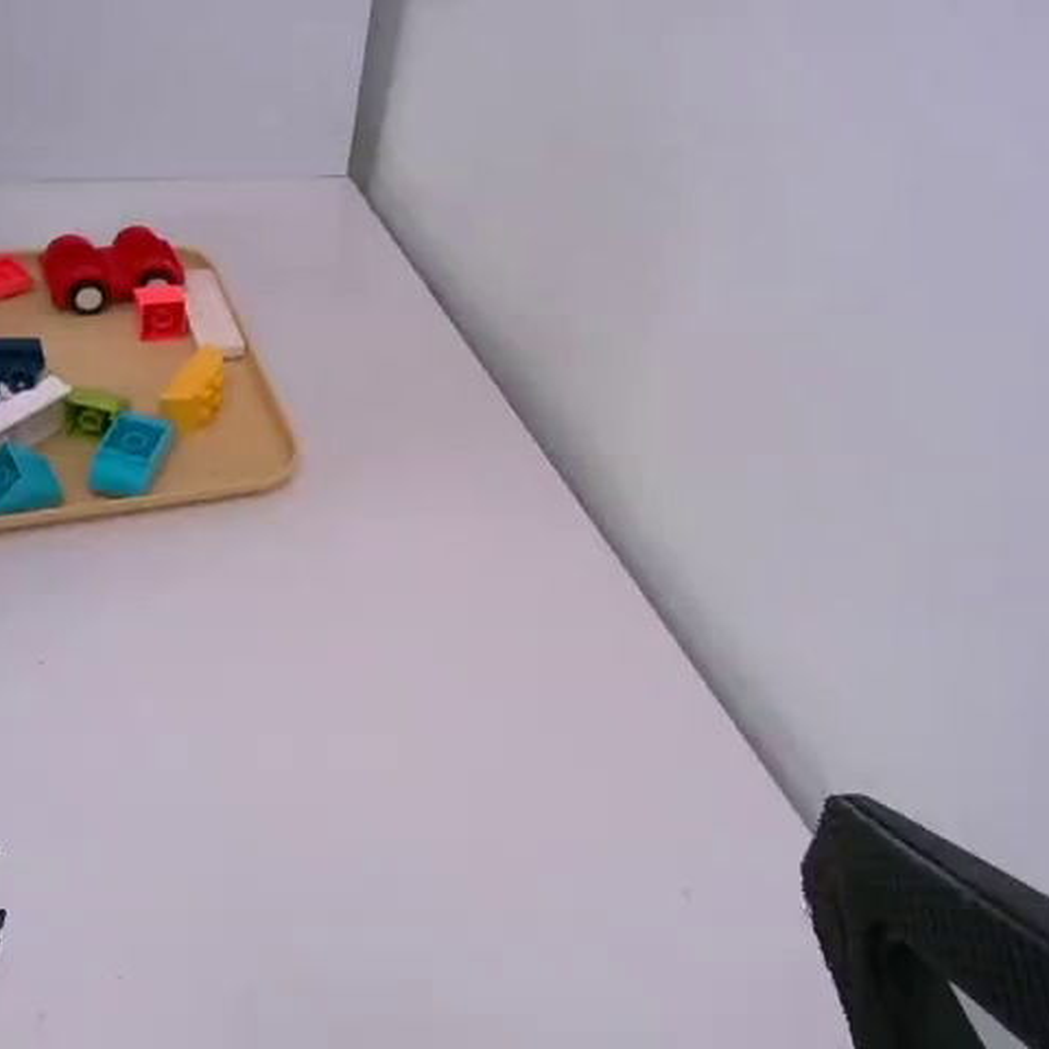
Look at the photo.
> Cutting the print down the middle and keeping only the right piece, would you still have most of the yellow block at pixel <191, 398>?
no
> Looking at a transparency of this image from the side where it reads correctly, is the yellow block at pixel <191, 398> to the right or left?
left
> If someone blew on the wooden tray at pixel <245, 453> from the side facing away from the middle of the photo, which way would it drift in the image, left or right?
right
